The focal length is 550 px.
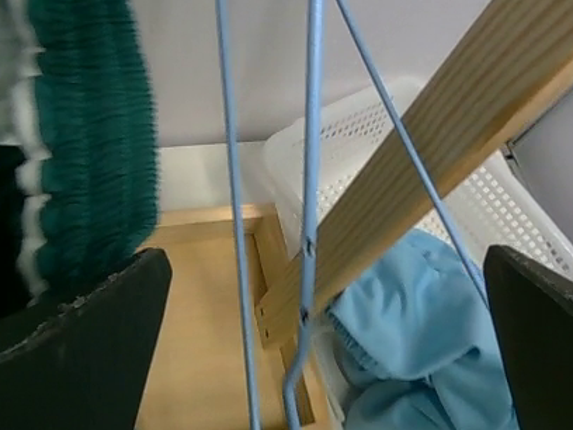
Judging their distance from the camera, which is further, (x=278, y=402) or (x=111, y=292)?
(x=278, y=402)

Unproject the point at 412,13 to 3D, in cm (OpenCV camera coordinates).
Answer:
(12.8, -20.8, 54.5)

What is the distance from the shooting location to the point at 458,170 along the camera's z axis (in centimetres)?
25.4

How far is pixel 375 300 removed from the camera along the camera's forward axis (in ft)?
1.345

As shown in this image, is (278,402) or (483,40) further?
(278,402)

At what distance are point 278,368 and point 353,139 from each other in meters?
0.263

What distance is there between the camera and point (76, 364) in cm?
10.1

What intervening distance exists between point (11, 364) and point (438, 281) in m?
0.378

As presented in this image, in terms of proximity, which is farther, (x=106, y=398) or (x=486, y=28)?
(x=486, y=28)

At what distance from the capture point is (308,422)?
0.495m

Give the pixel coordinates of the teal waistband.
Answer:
(90, 93)

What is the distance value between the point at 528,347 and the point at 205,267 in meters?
0.474

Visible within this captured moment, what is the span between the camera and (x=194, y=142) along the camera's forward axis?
0.647 m

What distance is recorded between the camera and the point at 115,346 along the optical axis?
11.7cm

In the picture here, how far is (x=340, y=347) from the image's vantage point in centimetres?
55.2

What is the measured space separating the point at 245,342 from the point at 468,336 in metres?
0.230

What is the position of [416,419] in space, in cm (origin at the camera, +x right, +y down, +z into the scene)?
(10.6, 16.6, 44.8)

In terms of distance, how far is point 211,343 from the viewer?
21.08 inches
